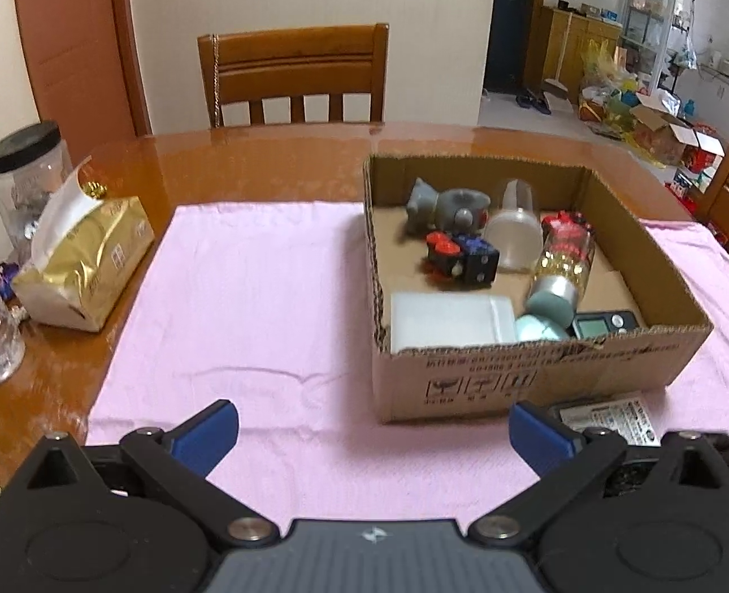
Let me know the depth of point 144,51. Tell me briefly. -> Roughly 5.5 ft from the viewpoint.
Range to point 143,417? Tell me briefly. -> Roughly 0.9 ft from the viewpoint.
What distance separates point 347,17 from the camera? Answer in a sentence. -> The camera is 5.5 ft from point 347,17.
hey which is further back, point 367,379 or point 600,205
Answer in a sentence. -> Point 600,205 is the more distant one.
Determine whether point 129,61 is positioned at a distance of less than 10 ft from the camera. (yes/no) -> yes
